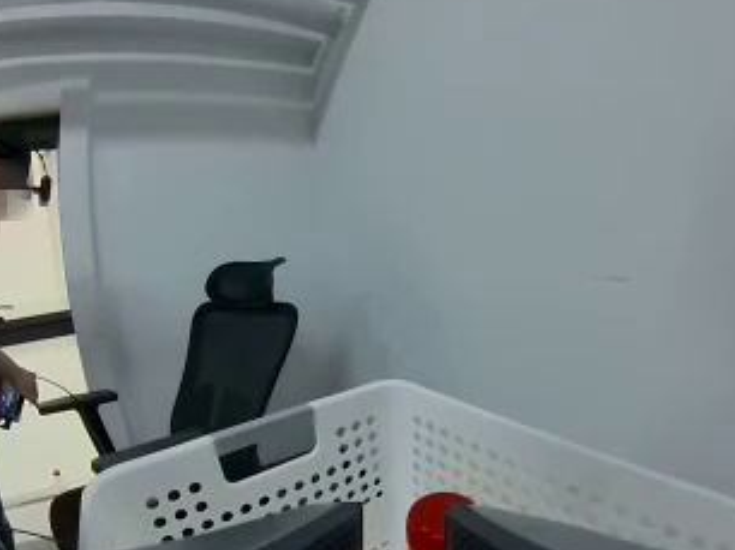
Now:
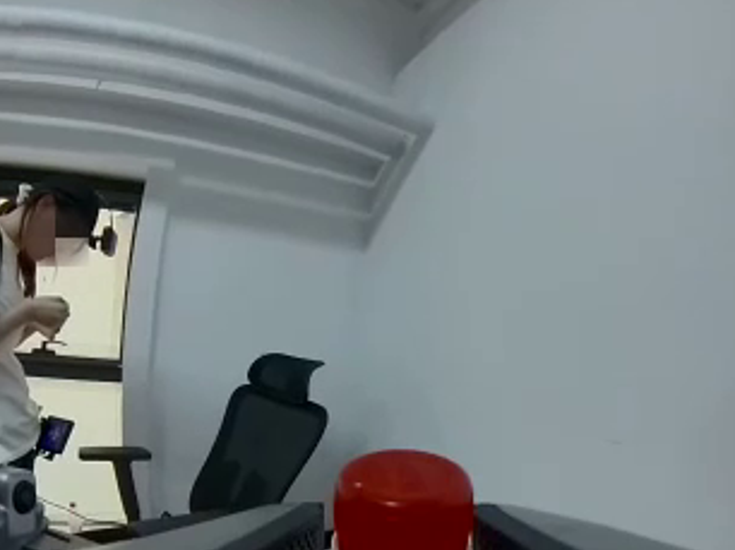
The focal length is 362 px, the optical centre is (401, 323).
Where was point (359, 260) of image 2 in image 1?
[307, 150]
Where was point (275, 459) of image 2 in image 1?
[249, 371]
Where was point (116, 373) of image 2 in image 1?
[68, 324]
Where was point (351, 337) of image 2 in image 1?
[309, 229]
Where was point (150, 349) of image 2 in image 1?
[95, 281]
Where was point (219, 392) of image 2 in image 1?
[180, 315]
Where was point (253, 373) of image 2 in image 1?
[211, 287]
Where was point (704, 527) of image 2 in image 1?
[729, 360]
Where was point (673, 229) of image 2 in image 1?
[655, 39]
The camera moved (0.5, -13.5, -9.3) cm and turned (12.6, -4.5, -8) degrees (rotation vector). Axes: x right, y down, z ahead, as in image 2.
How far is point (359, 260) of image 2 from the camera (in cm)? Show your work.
In image 1: (307, 150)
Lens distortion: too large to triangulate
Depth ≈ 178.8 cm
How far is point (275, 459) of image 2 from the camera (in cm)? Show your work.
In image 1: (249, 371)
Lens distortion: too large to triangulate
Depth ≈ 113.4 cm
